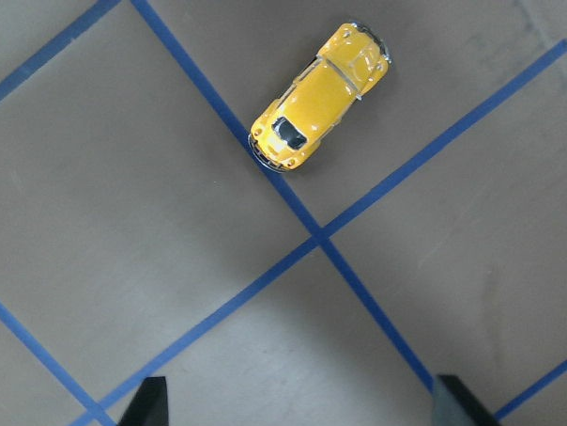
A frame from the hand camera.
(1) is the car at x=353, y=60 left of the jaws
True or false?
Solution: false
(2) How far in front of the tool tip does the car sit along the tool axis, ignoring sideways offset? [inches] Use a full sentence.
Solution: Moving straight along its axis, the tool tip reaches the level of the car after 6.2 inches.
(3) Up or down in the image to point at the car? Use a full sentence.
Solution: In image space, the end effector points at the car after moving up.
